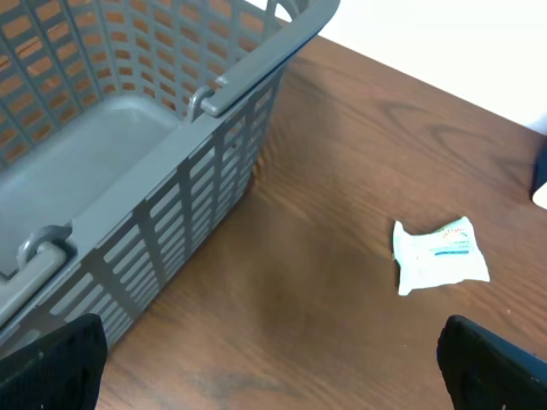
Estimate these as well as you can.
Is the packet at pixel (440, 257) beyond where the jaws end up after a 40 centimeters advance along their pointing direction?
no
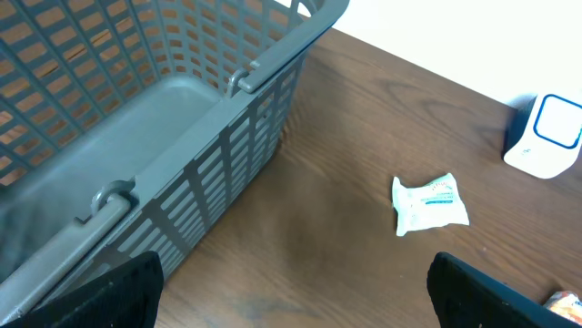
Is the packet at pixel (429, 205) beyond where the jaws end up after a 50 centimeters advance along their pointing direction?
no
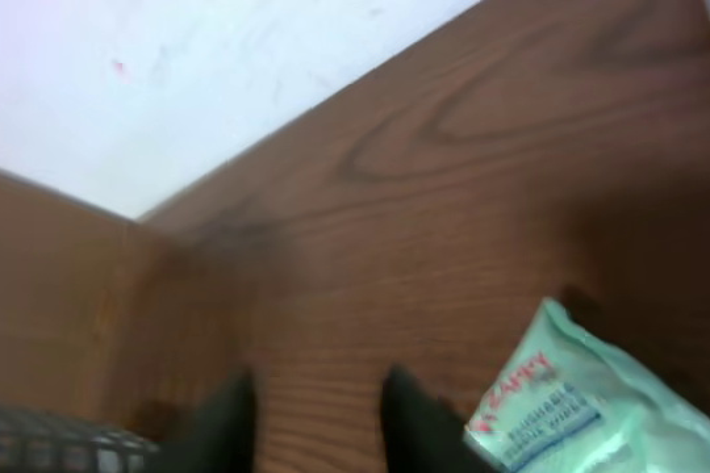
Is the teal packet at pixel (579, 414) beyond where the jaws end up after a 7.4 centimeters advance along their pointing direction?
no
